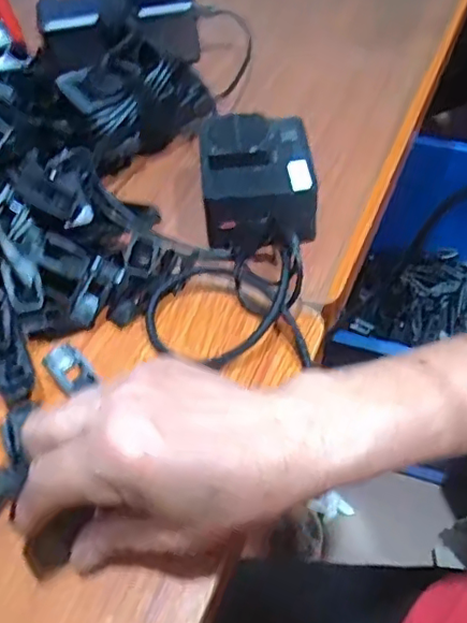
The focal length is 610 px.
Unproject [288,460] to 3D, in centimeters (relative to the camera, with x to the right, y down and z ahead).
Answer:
(2.2, 6.1, 24.5)

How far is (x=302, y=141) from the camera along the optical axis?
1.334ft

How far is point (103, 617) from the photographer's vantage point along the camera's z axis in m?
0.271

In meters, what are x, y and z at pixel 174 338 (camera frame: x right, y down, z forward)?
(-0.035, 0.016, 0.364)

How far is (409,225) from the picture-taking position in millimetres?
1032

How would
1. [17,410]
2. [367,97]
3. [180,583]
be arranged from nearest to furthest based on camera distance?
1. [180,583]
2. [17,410]
3. [367,97]

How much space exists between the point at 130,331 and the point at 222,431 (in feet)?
0.473

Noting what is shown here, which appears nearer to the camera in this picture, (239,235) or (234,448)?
(234,448)

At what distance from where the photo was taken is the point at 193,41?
1.839ft

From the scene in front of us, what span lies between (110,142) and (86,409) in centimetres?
25.0

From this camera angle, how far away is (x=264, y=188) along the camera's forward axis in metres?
0.378

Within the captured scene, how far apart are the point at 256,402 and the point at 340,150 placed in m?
0.529

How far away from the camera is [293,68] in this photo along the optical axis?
2.325 ft

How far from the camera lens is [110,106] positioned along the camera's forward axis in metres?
0.442

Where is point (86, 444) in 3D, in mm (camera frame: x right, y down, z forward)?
(-58, 53, 243)

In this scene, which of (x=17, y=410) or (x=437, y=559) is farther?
(x=437, y=559)

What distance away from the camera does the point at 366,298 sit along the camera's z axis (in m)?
1.019

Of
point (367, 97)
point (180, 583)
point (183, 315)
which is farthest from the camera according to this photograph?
point (367, 97)

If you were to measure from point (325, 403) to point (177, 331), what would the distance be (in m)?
0.128

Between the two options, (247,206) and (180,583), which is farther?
(247,206)

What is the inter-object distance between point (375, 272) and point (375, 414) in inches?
32.24

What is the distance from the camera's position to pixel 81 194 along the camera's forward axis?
39.2 centimetres

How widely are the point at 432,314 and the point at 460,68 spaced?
0.374 meters
